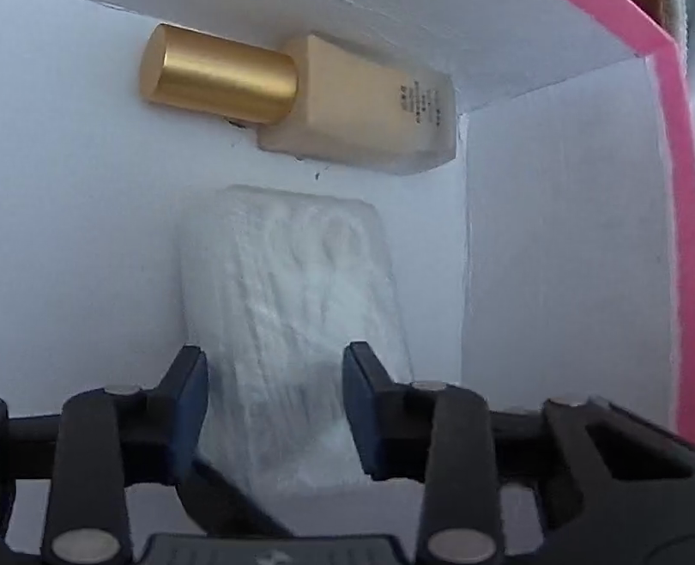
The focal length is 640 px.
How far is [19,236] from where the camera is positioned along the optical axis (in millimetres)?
158

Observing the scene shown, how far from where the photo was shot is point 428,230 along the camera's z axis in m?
0.255

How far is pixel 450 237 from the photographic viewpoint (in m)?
0.262

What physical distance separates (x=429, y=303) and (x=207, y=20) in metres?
0.136

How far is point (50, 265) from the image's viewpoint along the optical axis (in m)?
0.163

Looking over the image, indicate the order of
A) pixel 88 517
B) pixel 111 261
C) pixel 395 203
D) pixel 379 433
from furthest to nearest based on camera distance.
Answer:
1. pixel 395 203
2. pixel 111 261
3. pixel 379 433
4. pixel 88 517

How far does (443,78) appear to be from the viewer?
220 millimetres

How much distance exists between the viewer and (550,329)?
23.5 centimetres

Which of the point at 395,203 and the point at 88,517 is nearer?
the point at 88,517

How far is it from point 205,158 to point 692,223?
163 mm

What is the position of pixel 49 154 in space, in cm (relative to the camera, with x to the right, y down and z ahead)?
(-8.4, -3.5, 16.4)

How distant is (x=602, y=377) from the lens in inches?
8.44

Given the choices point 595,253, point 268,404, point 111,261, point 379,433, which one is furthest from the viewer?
point 595,253

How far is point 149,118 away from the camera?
18.4 cm

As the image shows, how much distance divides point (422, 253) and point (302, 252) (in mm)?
97

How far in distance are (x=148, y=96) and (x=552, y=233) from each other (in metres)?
0.154

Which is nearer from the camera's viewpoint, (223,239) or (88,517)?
(88,517)

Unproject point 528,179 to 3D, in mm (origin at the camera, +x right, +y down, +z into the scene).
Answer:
(73, -39, 247)

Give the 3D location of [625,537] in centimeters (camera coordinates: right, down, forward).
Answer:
(3.2, 2.9, 6.4)

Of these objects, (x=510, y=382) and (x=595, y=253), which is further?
(x=510, y=382)

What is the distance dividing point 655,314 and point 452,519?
161 mm

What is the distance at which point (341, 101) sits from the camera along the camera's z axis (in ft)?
0.639
